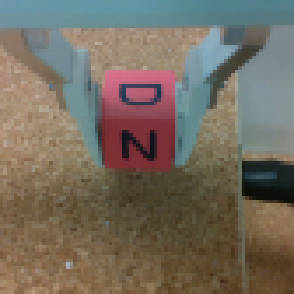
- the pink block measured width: 3.3 centimetres
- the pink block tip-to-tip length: 4.8 centimetres
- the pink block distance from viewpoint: 17.6 centimetres
